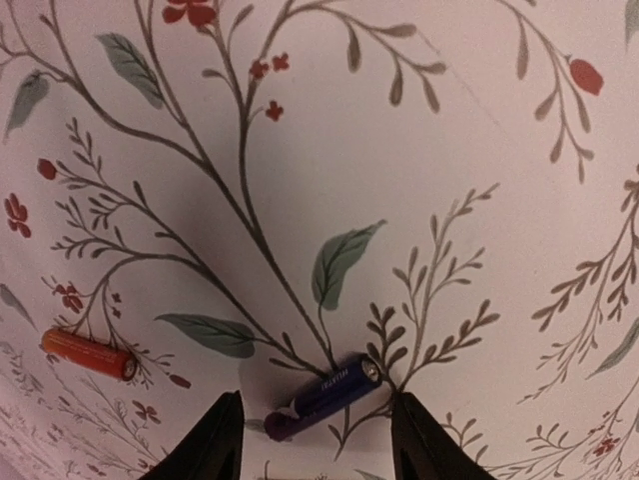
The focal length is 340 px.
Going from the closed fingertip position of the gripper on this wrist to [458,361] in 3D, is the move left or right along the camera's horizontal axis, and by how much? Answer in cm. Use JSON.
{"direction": "right", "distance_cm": 4.0}

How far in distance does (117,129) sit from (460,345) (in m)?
0.108

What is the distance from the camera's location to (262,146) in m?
0.072

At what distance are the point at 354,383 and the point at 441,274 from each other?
3.9 cm

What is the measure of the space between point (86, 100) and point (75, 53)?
14 mm

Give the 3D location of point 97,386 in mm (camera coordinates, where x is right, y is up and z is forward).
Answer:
(-96, -66, 118)

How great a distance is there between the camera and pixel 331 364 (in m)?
0.092

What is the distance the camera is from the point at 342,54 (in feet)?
0.205

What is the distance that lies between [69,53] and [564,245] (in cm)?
14.0

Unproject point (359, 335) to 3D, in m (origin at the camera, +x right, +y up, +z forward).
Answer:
(0.012, -0.027, 0.087)

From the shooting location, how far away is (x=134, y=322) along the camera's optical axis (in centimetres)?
9.7

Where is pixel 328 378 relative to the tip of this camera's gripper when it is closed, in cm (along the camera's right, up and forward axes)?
(0.3, 1.1, 0.1)

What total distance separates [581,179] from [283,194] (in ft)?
0.237

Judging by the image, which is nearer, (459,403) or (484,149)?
(484,149)

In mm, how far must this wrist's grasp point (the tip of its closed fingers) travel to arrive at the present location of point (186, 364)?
45

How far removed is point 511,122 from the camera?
0.063 m

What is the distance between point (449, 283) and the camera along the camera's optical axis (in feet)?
0.258

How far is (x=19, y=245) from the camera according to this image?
0.094 meters

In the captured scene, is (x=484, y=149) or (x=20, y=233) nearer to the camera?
(x=484, y=149)

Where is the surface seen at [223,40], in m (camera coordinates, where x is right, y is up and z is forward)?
(-0.020, 0.042, 0.064)

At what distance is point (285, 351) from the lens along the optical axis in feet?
0.304

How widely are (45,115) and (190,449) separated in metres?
0.098

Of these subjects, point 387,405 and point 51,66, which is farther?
point 387,405

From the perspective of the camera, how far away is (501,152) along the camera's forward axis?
65 millimetres

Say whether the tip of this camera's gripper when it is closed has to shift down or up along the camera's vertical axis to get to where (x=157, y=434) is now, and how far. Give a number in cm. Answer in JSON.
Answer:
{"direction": "down", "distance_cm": 3.7}
